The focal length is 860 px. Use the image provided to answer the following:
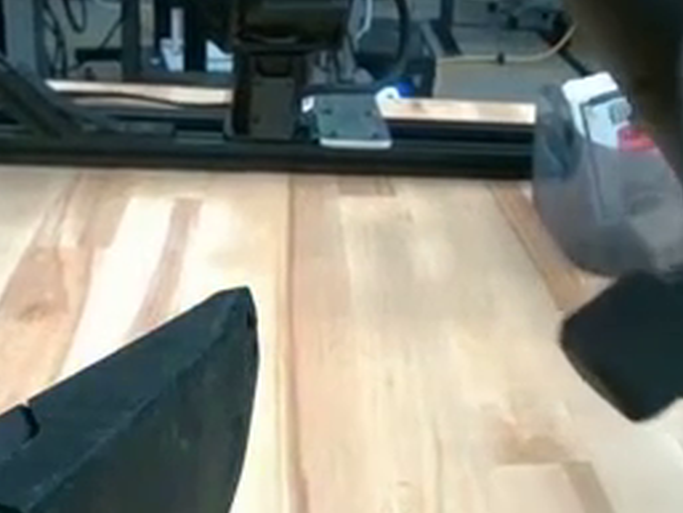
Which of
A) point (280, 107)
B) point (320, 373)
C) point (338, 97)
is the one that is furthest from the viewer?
point (338, 97)

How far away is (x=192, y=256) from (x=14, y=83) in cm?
18.8

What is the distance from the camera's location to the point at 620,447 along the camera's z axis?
0.366 meters

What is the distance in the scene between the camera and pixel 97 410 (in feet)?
0.254

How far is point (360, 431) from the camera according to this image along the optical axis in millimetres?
371

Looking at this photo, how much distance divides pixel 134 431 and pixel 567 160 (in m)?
0.471

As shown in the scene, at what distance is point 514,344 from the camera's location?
43.5 cm

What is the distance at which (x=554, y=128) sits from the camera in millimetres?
532

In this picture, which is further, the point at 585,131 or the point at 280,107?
the point at 280,107

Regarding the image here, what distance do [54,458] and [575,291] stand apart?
1.457ft

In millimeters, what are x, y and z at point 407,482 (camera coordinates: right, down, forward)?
(27, 88, 346)

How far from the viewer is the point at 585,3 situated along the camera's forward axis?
25.0 centimetres

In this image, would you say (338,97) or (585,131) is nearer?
(585,131)

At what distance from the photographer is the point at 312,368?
411 mm

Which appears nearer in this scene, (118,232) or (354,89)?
(118,232)

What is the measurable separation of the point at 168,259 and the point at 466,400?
19.4 cm

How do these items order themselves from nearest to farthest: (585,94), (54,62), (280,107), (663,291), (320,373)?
(663,291) < (320,373) < (585,94) < (280,107) < (54,62)

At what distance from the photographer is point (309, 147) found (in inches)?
24.16

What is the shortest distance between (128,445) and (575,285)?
0.443 metres

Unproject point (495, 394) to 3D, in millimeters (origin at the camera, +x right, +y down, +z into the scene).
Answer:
(71, 63, 396)

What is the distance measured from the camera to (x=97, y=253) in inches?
19.67

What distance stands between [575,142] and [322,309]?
0.582 feet

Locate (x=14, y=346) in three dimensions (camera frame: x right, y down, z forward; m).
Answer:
(-0.147, 0.040, 0.419)
